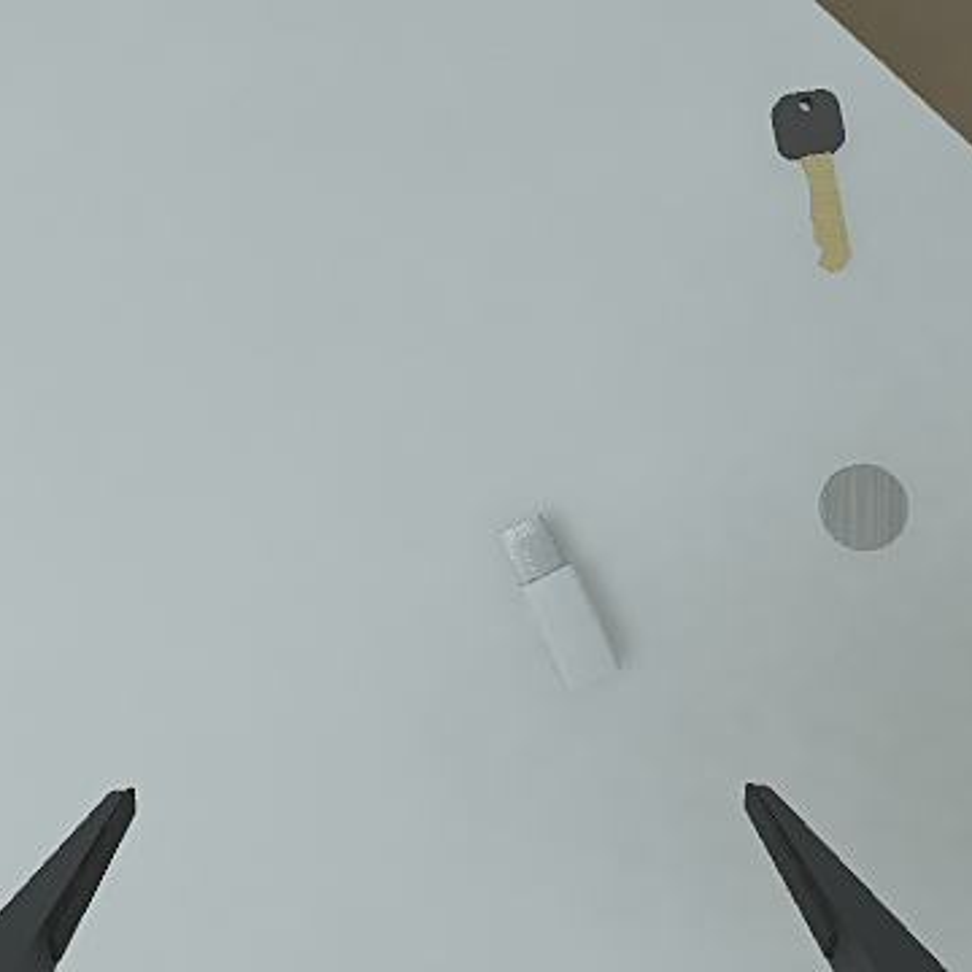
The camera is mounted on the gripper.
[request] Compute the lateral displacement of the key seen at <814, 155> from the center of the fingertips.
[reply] 0.106m right
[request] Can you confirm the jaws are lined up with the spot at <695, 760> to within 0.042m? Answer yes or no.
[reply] no
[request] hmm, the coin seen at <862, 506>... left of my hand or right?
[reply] right
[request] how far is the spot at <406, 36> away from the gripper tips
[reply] roughly 0.213m
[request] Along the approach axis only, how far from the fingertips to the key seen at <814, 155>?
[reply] roughly 0.156m
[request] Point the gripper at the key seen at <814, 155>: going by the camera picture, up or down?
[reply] up
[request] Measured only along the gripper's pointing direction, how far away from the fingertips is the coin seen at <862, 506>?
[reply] roughly 0.122m
